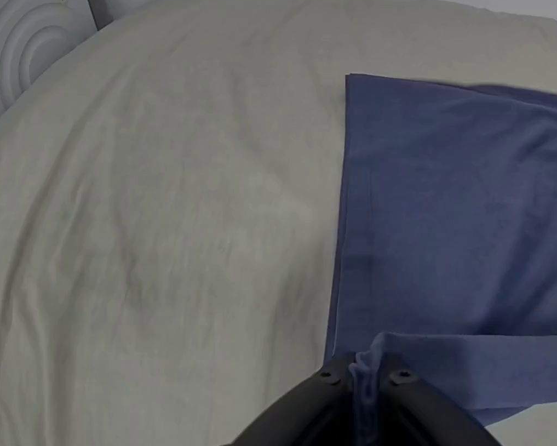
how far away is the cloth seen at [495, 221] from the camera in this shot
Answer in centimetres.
20.2
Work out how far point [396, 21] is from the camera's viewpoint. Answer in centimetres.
49.0
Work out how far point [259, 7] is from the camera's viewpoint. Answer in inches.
24.3
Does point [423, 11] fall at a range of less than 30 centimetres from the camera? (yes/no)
no
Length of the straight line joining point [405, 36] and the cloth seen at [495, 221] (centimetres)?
40.0
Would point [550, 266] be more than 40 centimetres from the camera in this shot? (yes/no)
no
